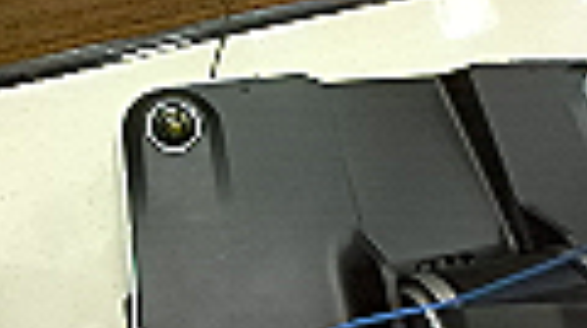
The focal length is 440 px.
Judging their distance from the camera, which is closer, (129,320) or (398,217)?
(129,320)

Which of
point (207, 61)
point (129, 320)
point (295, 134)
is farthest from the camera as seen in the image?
point (207, 61)

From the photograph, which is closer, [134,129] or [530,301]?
[530,301]

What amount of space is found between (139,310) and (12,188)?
0.406m

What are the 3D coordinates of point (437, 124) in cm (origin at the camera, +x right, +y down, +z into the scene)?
(18.1, -4.9, 56.4)

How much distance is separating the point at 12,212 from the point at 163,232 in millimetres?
381

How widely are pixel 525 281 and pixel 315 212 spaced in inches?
7.70

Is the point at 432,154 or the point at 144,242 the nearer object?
the point at 144,242

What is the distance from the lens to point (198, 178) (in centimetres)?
44.3

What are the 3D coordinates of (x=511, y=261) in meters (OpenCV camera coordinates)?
(0.193, 0.087, 0.392)

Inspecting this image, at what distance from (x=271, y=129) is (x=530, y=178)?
311mm

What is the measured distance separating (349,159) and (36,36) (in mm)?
588

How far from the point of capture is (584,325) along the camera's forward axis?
0.871ft

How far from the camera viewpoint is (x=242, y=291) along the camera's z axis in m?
0.412

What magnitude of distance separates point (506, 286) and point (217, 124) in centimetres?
30.7

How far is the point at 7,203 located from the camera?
659 millimetres

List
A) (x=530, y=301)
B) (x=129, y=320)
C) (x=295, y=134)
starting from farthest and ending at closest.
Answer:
(x=295, y=134)
(x=129, y=320)
(x=530, y=301)

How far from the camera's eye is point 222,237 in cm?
42.8

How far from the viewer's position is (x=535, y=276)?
14.46 inches

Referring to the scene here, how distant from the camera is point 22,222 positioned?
65.5 cm

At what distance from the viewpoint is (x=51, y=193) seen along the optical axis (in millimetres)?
671

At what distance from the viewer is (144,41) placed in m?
0.785

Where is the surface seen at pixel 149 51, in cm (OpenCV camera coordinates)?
(-24.8, -19.3, 77.1)
